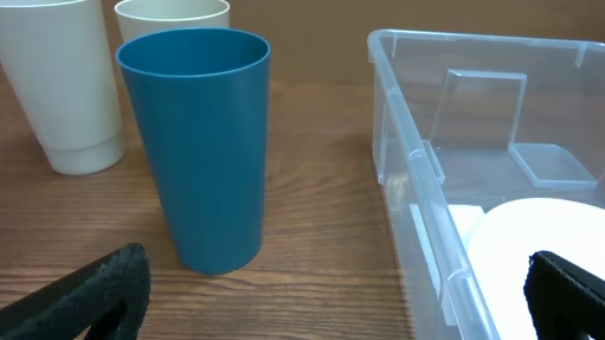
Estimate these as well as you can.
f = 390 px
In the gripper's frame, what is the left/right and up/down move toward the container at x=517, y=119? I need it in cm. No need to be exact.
right 21 cm, then down 12 cm
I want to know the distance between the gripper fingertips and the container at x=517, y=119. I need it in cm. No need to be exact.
roughly 42 cm
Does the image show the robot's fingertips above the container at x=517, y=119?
no
